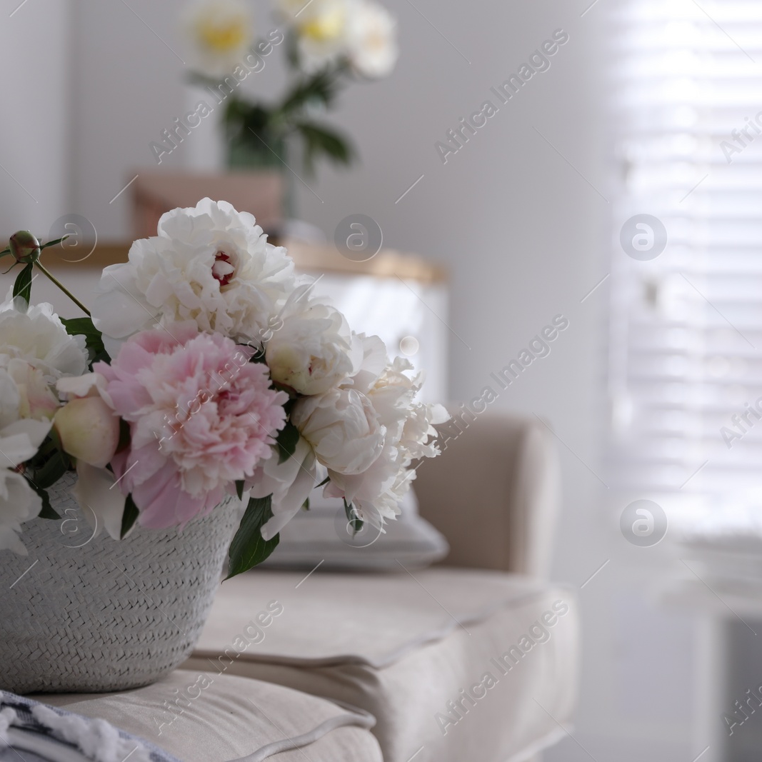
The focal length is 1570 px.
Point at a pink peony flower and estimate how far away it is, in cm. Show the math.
Pixel: (190, 419)
Endpoints: (178, 525), (194, 328)
Size in pixels = sqrt((194 - 178)^2 + (525 - 328)^2) = 198 px
True size: about 13.8 cm
Distance from the camera = focal length * true size / size in pixels = 1570 * 13.8 / 198 = 109.4 cm
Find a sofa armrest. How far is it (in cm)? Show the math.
Pixel: (493, 493)
Endpoints: (478, 415), (507, 570)
Size in pixels = sqrt((507 - 478)^2 + (570 - 415)^2) = 158 px
True size: about 21.4 cm
Distance from the camera = focal length * true size / size in pixels = 1570 * 21.4 / 158 = 212.6 cm
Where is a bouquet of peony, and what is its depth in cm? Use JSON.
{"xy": [133, 405], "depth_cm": 110.1}
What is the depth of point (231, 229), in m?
1.167
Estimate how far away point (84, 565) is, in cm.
120.3
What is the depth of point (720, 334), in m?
2.842
